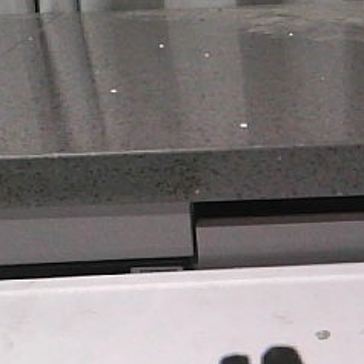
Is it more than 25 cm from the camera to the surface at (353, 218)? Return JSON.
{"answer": true}
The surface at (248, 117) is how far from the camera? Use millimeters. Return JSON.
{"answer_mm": 588}
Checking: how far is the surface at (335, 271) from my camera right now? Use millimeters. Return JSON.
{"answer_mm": 548}
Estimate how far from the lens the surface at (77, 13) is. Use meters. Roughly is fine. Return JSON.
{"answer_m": 1.10}
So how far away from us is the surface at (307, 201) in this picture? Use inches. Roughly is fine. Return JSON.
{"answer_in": 22}
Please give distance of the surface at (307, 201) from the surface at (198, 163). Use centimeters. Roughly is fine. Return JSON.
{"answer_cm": 10}
